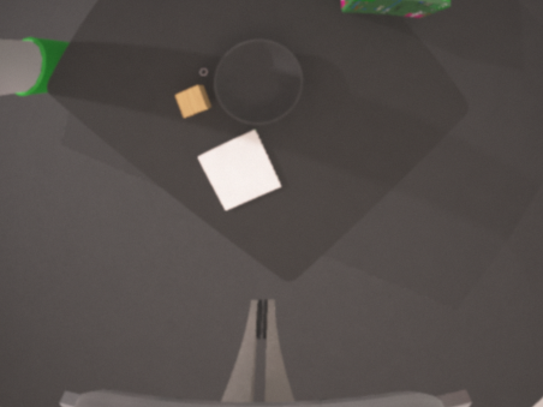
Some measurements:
### What's the depth of point 292,349 in this frame (feet)? Tell me briefly.
5.6 ft or so.

### Less than 10 ft from the camera: is that where point 505,274 is? True or false?
true

### Work out how far the block @ 192,101 is from the camera's viewpoint. Measure in feet. Tell me briefly.
Estimated at 1.2 ft.

### Tell me which of point 536,263 and the tile @ 239,169 is more distant from the lens. Tell me briefly.
Probably point 536,263.

### I'd like the distance from the camera to point 404,18. Measure in feet. Tell me briefly.
Roughly 1.1 ft.

### How far into the scene is point 299,341, counting from the camera (feet)? Tell me briefly.
Maybe 5.5 ft.

### Next, the distance between the tile @ 239,169 and the block @ 192,101. Measure in feet. Tell me briefly.
Estimated: 0.4 ft.

